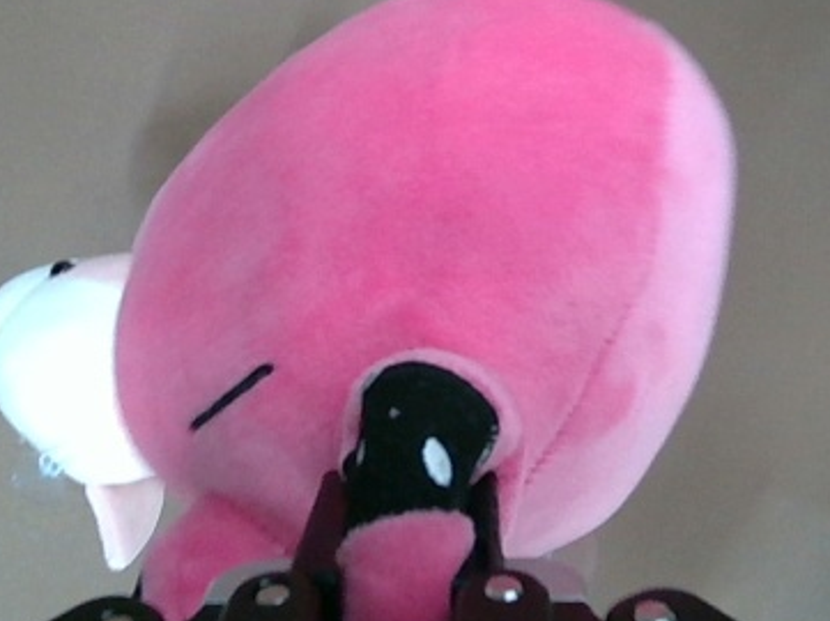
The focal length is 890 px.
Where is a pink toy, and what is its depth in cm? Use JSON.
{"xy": [433, 265], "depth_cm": 16.5}
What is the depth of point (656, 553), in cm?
61.9
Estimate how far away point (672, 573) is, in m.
0.624
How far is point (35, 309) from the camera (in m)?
0.380
